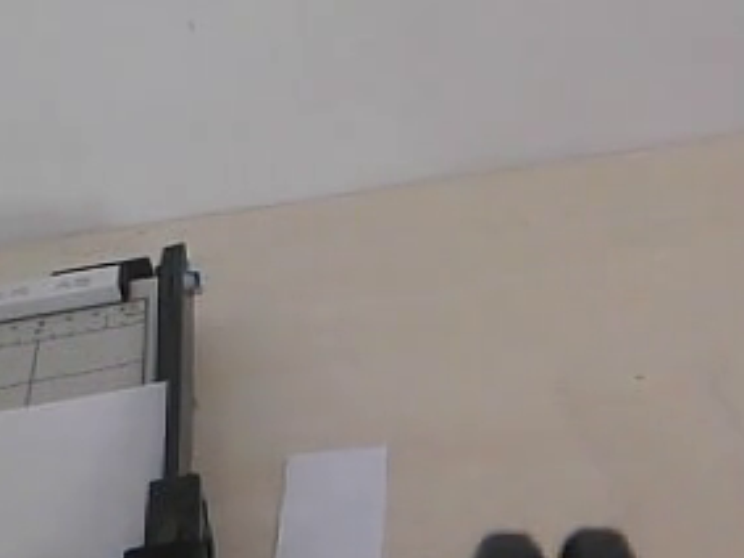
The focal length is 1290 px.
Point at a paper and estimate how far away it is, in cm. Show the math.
Location: (329, 556)
Opposite edges: (276, 541), (380, 554)
Size in the image = √((380 - 276)² + (554 - 541)²) = 105 px
Physical size ≈ 3.8 cm
Depth = focal length × physical size / size in the image = 1290 × 3.8 / 105 = 46.7 cm
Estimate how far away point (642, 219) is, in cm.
64.5
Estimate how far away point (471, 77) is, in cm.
67.8
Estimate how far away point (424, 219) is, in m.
0.660
